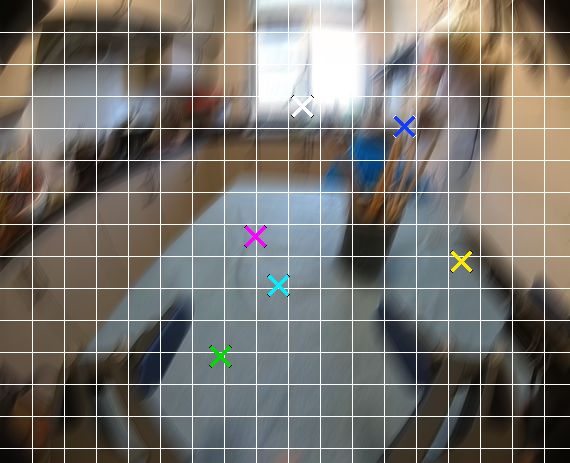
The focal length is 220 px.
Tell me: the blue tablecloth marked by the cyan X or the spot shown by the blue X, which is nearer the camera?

The blue tablecloth marked by the cyan X

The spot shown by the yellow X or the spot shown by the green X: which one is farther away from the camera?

The spot shown by the yellow X

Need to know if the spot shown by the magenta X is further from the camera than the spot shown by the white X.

No

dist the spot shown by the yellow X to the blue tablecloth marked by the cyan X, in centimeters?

36.8 cm

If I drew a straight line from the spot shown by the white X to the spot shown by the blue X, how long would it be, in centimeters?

104.3 cm

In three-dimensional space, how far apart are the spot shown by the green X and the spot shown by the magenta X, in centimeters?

23.5 cm

